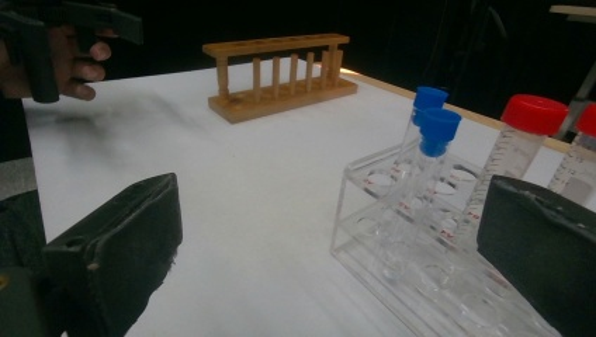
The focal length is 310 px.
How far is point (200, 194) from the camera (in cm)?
26.7
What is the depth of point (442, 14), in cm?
133.2
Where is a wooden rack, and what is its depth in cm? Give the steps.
Position in the image: (242, 106)
Opposite edges: (276, 37), (284, 110)
Size in the image = √((284 − 276)² + (110 − 37)²) = 73 px
Physical size ≈ 10.4 cm
Distance from the camera = focal length × physical size / size in the image = 310 × 10.4 / 73 = 44.2 cm
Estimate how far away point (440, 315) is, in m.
0.171
